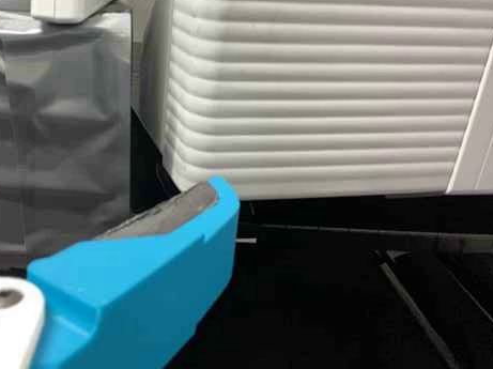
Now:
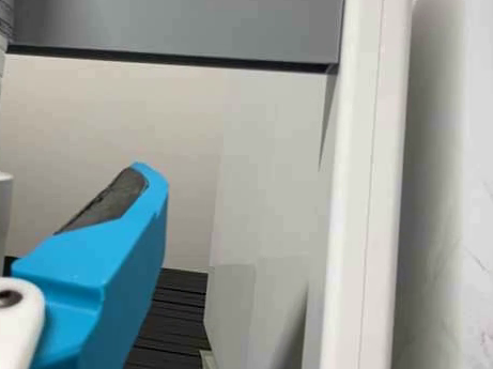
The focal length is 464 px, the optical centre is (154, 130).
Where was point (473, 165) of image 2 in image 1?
out of view
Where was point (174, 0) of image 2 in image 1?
out of view
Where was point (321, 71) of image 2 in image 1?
out of view
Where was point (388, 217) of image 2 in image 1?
out of view
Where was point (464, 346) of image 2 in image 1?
out of view
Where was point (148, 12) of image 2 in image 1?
out of view
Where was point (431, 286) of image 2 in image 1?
out of view
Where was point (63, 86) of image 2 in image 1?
out of view
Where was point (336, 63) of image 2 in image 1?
out of view
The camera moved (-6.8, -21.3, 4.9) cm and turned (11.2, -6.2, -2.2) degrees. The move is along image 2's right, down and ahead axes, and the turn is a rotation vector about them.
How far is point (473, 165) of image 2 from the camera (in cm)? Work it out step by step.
Same point in image 1: out of view, so can't triangulate
Depth ≈ 15.5 cm
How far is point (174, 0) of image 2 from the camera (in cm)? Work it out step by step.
Same point in image 1: out of view, so can't triangulate
Depth ≈ 17.0 cm
